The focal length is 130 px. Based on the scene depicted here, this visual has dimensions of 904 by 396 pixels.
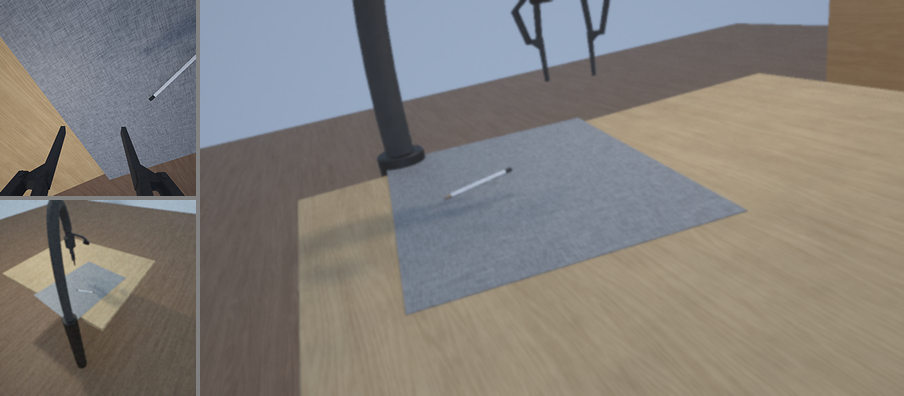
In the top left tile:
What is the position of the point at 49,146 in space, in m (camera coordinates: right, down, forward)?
(-0.134, 0.134, 0.362)

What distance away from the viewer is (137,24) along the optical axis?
23.2cm

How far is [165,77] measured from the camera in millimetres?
277

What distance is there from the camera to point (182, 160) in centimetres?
132.3

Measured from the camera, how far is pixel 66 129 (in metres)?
0.337

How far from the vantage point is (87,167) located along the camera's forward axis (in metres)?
0.405

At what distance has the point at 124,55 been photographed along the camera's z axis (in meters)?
0.256

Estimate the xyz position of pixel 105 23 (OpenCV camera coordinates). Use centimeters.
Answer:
(1.2, -13.2, 23.0)

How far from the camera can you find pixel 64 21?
22.6cm

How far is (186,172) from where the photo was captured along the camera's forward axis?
1.407m

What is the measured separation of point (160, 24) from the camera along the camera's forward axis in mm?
233
